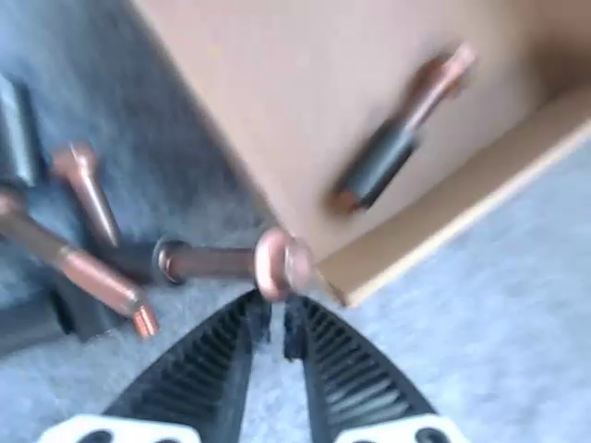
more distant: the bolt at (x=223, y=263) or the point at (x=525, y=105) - The point at (x=525, y=105).
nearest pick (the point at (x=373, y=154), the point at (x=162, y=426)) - The point at (x=162, y=426).
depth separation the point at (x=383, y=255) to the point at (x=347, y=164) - 3 centimetres.
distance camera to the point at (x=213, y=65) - 16 centimetres.
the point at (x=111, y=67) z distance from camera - 15 centimetres.
